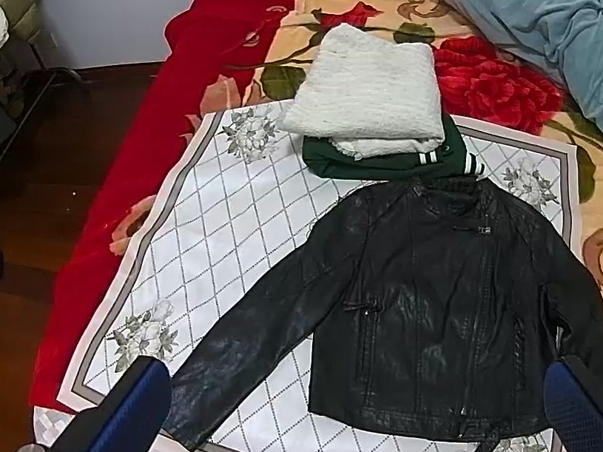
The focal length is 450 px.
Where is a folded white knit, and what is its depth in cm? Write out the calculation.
Position in the image: (367, 89)
Edge pixels: (305, 80), (442, 114)
Apparent size = sqrt((442 - 305)^2 + (114 - 80)^2) = 141 px
Real size: about 33.8 cm
Depth = focal length * real size / apparent size = 450 * 33.8 / 141 = 107.9 cm
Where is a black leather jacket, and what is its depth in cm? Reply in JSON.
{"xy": [425, 308], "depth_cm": 90.8}
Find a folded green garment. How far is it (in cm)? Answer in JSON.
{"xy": [389, 161], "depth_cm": 105.6}
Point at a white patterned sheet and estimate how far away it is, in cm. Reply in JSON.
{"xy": [233, 228], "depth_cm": 103.0}
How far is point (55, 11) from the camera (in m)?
1.66
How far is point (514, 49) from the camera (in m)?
1.30
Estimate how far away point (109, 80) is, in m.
2.01
